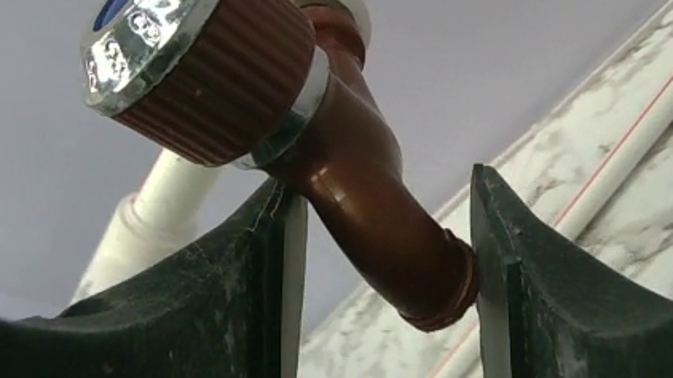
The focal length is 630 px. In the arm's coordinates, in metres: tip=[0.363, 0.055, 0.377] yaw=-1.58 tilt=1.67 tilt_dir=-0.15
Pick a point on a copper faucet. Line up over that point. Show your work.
Copper faucet: at (369, 196)
Spot straight below the gripper: below the image
Offset right in the image ~ 0.016 m
Offset up in the image ~ -0.022 m (as if seen from straight overhead; perspective puts the point's pixel above the landing spot)
Image right, in the arm's axes = (cos(yaw), sin(yaw)) = (cos(-1.58), sin(-1.58)) = (-0.009, -1.000)
Image up, in the arm's axes = (-sin(yaw), cos(yaw)) = (1.000, -0.009)
Move = offset right * image right + offset up * image up = 0.016 * (-0.009, -1.000) + (-0.022) * (1.000, -0.009) = (-0.022, -0.016) m
Goal = tip + move = (0.363, 0.055) + (-0.022, -0.016) = (0.341, 0.039) m
Distance to move = sqrt((-0.022)**2 + (-0.016)**2) = 0.027 m
Lined up before the move (within 0.02 m)? 0.027 >= 0.02, so no
